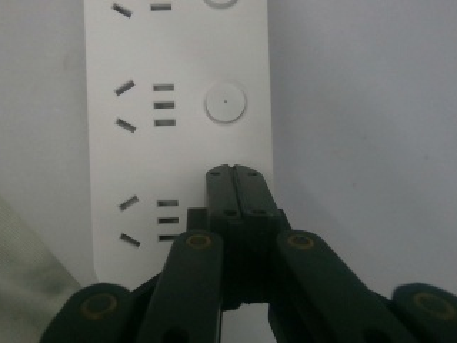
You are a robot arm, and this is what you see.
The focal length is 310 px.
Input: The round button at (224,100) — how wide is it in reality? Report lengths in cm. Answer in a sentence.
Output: The round button at (224,100) has a width of 1.4 cm.
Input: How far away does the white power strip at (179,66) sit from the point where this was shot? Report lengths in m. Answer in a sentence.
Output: From the lens, the white power strip at (179,66) is about 0.113 m away.
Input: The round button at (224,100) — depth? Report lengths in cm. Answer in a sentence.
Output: The round button at (224,100) has a depth from the camera of 11.1 cm.
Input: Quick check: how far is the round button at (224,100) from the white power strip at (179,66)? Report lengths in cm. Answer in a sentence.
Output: The estimated distance from the white power strip at (179,66) to the round button at (224,100) is 2.1 cm.
